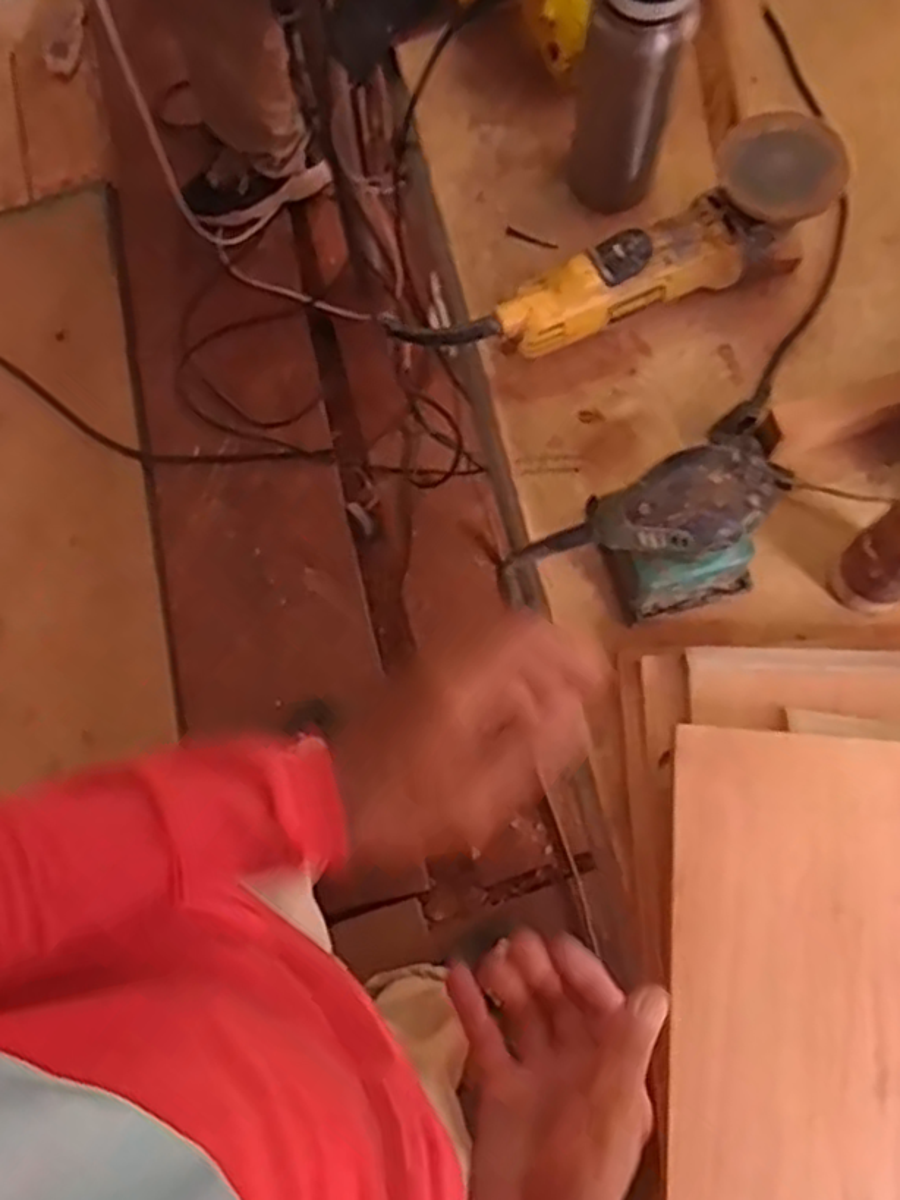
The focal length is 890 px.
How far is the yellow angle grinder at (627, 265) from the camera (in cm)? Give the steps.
Edges: (419, 344), (816, 118)
Actual size ≈ 36.7 cm
Size in the image = √((816 − 419)² + (344 − 118)²) = 457 px
Distance from the camera = focal length × actual size ÷ size in the image = 890 × 36.7 ÷ 457 = 71.5 cm
